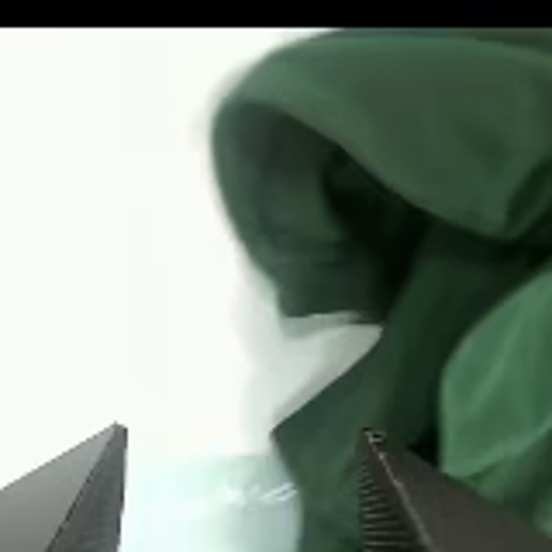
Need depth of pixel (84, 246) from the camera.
27.1 cm
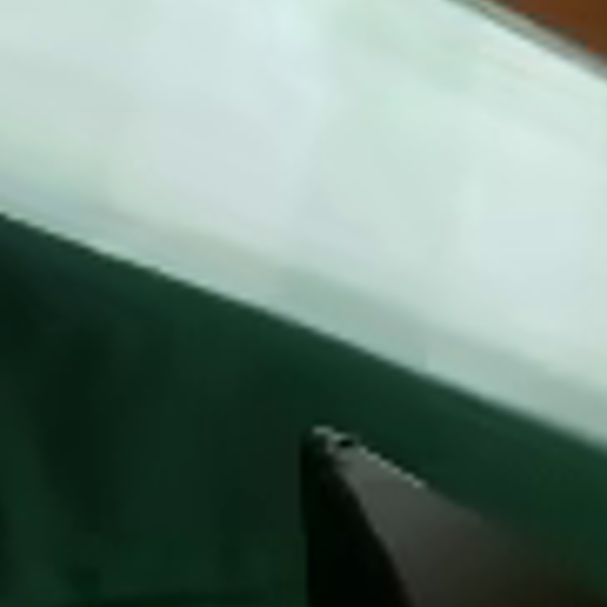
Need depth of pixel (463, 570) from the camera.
9.3 cm
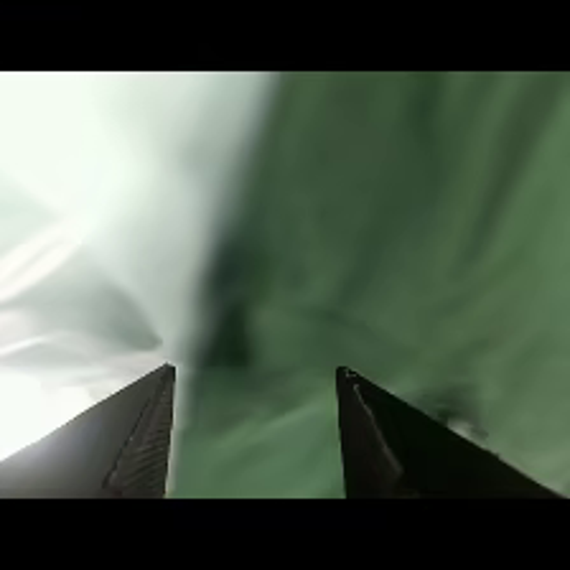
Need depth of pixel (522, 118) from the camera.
22.3 cm
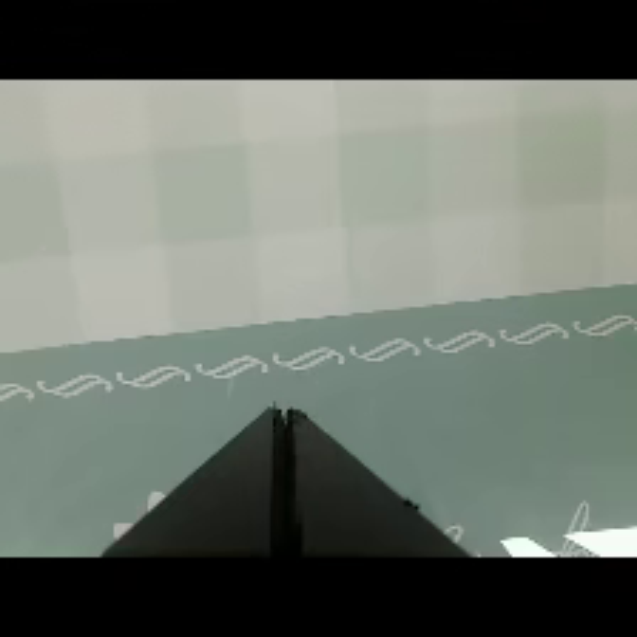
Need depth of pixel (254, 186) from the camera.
29.6 cm
